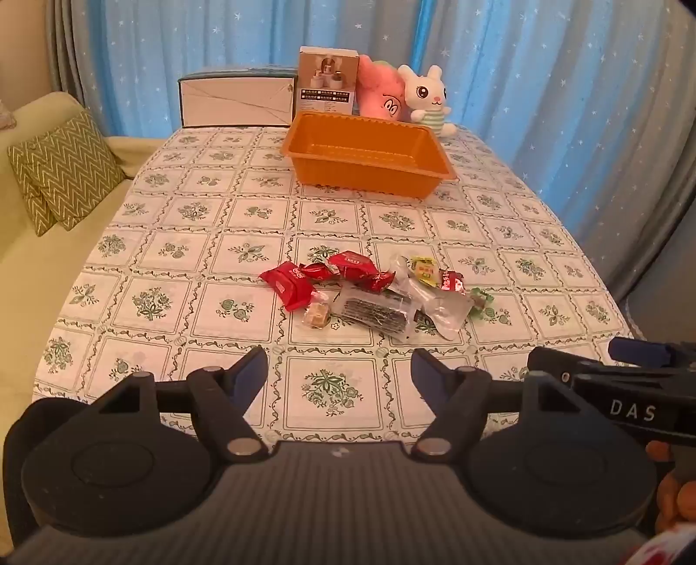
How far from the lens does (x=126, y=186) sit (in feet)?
3.47

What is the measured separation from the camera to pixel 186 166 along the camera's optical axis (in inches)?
20.78

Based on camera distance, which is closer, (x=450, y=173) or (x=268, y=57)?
(x=450, y=173)

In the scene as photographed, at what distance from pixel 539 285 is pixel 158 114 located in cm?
140.4

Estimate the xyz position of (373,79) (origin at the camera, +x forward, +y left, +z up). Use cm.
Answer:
(65.9, -7.9, 45.7)

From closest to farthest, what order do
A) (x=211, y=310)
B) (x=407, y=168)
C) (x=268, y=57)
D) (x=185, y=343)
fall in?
(x=185, y=343) → (x=211, y=310) → (x=407, y=168) → (x=268, y=57)

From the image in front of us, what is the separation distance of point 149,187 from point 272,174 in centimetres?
21.9

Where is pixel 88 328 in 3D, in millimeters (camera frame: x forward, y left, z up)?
(282, 283, -60)

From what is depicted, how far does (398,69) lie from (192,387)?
79.3 cm

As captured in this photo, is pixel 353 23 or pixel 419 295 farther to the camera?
pixel 353 23

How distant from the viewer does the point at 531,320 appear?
361 mm

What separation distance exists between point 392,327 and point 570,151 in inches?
41.14

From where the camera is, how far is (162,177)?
1.636 feet

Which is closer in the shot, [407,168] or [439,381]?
[439,381]

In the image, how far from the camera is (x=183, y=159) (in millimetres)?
546

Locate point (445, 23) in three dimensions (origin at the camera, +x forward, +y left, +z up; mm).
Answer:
(665, -296, 702)

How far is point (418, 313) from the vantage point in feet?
1.16

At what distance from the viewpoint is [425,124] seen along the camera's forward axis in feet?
2.26

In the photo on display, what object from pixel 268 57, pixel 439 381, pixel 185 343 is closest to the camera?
pixel 439 381

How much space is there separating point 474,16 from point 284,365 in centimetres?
97.1

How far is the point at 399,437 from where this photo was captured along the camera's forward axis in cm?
25.5

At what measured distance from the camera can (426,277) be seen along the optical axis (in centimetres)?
38.6

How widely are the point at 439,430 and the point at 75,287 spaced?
441 millimetres
